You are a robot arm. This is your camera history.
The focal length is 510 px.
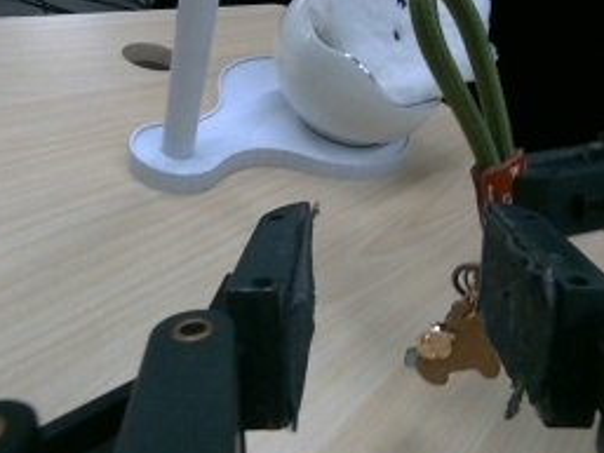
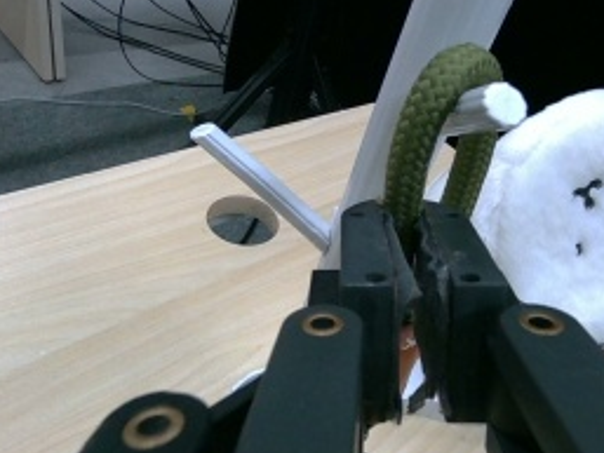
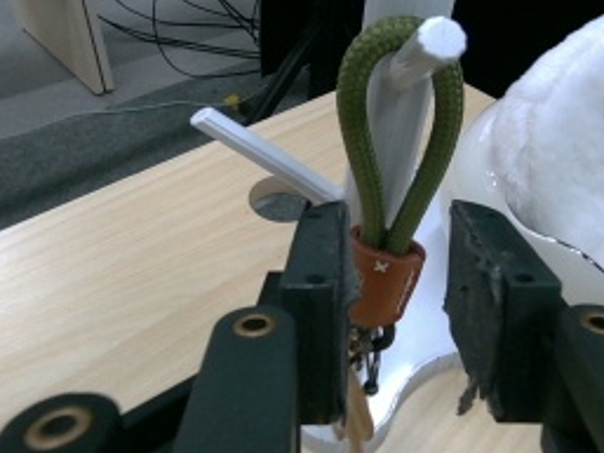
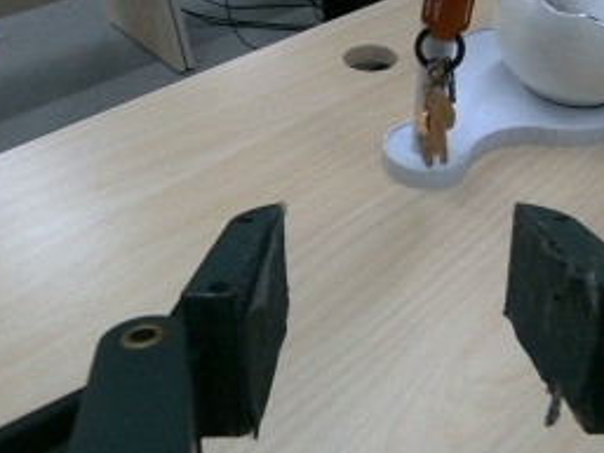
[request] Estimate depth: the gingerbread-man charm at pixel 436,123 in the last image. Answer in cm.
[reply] Depth: 28.6 cm.
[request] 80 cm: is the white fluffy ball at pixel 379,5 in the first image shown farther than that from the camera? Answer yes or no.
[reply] No
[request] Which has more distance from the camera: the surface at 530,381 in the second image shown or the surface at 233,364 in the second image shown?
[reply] The farther one is the surface at 233,364 in the second image shown.
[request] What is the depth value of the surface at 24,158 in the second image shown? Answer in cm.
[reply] 127.8 cm, roughly.
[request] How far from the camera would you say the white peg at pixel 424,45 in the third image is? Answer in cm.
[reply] 6.9 cm, roughly.
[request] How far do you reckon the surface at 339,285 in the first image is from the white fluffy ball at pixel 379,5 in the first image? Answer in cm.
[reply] About 19.4 cm apart.
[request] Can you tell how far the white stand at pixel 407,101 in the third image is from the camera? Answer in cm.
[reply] About 10.4 cm.
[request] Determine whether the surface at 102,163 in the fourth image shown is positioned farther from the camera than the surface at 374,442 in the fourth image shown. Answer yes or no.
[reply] Yes
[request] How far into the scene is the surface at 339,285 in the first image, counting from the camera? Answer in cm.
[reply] Roughly 30.4 cm.
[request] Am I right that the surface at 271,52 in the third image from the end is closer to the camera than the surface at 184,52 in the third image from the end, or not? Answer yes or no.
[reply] Yes
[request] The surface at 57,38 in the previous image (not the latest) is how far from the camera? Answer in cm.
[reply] Roughly 163.7 cm.
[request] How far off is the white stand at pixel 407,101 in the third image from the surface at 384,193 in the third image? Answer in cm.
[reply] That's roughly 3.4 cm.
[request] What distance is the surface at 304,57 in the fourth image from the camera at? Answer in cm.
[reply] It's 45.8 cm away.
